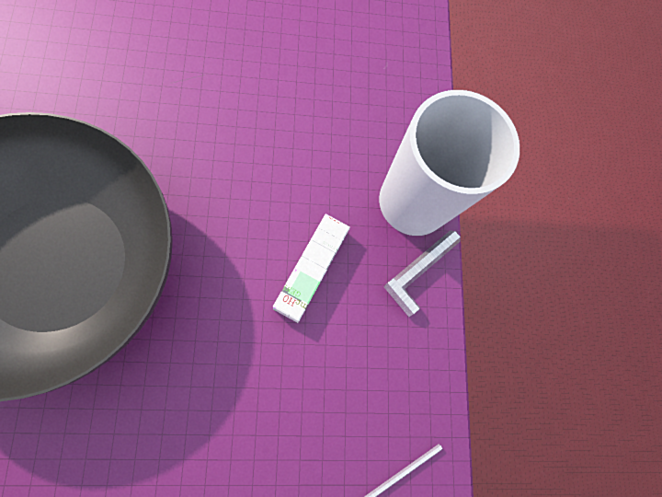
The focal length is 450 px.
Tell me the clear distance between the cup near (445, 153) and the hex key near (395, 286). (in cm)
0.6 centimetres
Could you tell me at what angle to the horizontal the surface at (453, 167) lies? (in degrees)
87°
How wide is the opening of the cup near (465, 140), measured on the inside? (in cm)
5.0 centimetres
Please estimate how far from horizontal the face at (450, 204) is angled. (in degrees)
87°
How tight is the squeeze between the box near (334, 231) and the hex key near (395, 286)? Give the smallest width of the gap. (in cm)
3.6 centimetres
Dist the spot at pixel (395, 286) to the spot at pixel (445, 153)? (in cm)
8.7 centimetres
